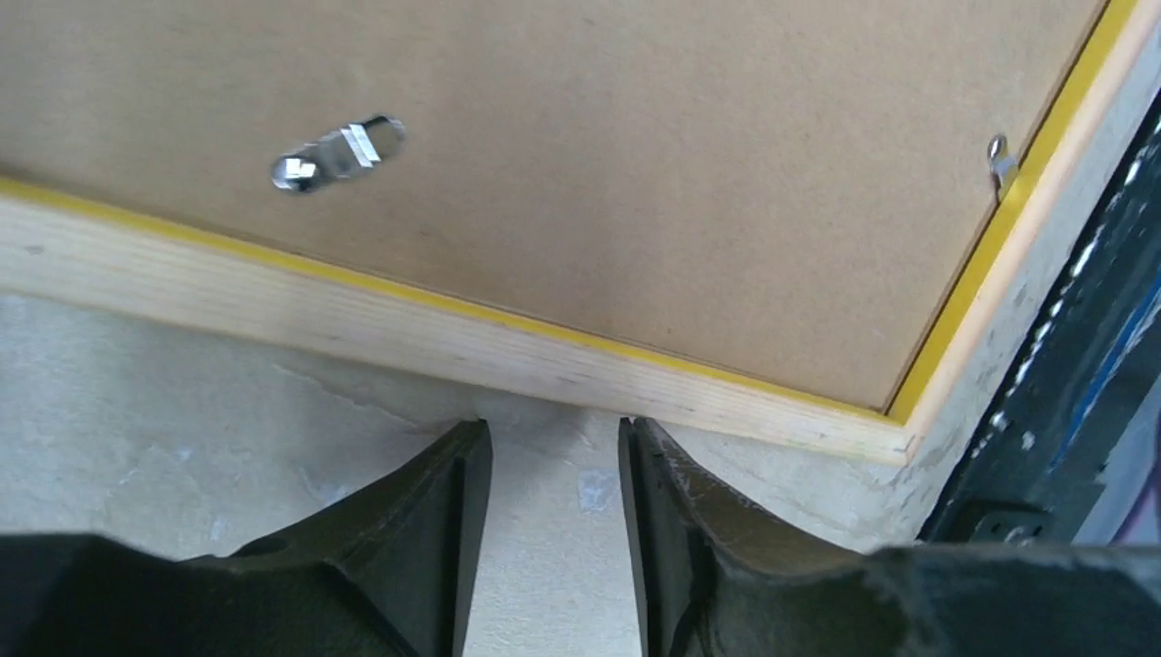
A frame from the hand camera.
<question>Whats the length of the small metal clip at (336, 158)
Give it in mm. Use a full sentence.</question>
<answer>The maximum extent of the small metal clip at (336, 158) is roughly 25 mm.</answer>
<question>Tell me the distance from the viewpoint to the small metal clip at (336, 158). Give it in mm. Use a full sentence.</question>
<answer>The small metal clip at (336, 158) appears at a camera distance of 106 mm.</answer>
